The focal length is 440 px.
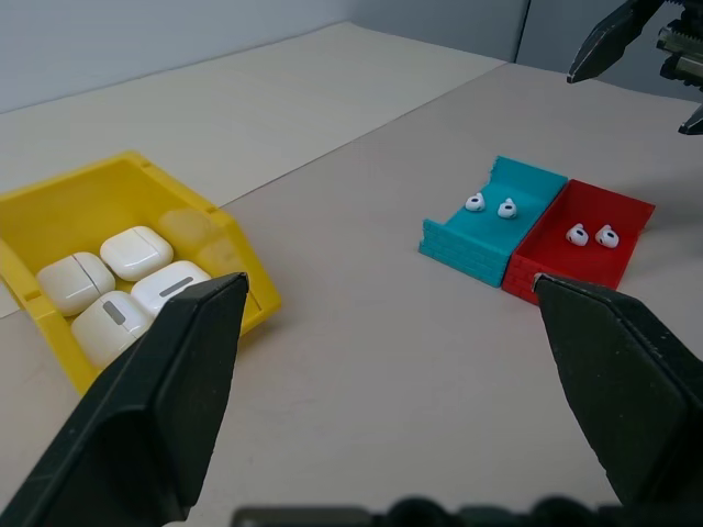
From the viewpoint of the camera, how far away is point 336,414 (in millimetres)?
237

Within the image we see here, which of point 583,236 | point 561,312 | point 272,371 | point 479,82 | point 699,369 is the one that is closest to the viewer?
point 699,369

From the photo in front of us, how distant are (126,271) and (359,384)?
0.178 meters

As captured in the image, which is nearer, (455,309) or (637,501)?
(637,501)

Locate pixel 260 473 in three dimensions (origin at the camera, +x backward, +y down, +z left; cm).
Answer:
(-21.2, 10.4, 4.5)

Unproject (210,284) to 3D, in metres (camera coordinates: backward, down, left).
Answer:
(-0.089, 0.004, 0.029)

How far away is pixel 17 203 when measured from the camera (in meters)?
0.270

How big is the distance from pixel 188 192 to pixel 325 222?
12.6 centimetres

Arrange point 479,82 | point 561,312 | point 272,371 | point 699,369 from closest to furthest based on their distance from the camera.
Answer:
point 699,369, point 561,312, point 272,371, point 479,82

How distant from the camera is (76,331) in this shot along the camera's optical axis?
9.95 inches

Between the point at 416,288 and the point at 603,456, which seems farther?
the point at 416,288

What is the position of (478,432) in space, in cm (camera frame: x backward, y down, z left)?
(-23.1, 9.0, -6.9)

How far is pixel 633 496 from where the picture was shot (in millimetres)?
68

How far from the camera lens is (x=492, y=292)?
31.4cm

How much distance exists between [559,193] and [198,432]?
14.60 inches

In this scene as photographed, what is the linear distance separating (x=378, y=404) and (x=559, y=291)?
6.71 inches

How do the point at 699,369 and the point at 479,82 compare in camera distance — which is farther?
the point at 479,82

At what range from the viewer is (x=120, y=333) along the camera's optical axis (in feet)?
0.797

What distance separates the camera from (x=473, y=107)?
0.582m

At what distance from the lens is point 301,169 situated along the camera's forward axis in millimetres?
442

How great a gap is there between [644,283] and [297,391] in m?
0.266

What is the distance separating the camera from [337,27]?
0.878 meters

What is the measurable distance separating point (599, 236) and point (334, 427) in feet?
0.904
